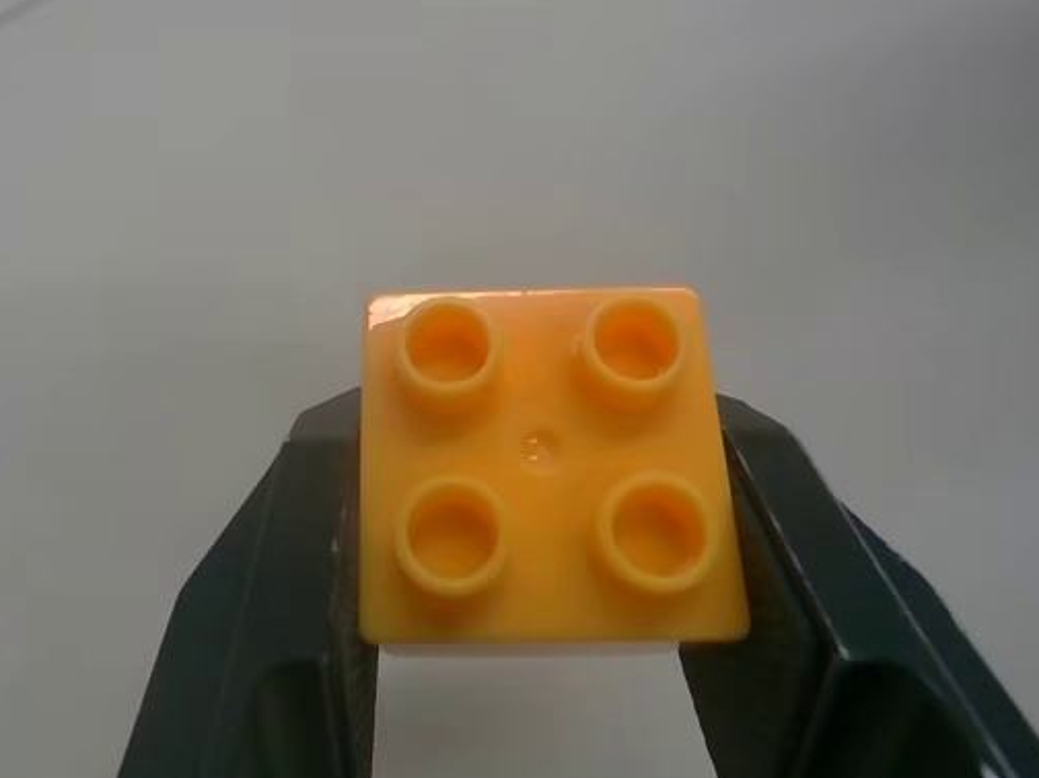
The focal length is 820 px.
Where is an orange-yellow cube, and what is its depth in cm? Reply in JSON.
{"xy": [542, 497], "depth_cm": 7.3}
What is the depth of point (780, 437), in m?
0.08
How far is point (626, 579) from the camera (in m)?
0.07
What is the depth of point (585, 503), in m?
0.07
